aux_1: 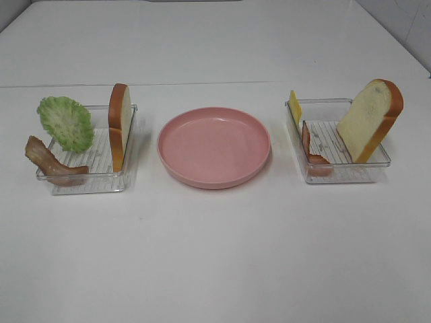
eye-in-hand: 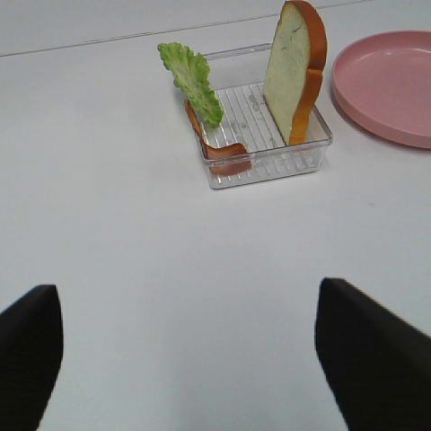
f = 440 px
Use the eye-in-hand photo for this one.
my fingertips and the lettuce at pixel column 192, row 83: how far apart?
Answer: roughly 17.5 inches
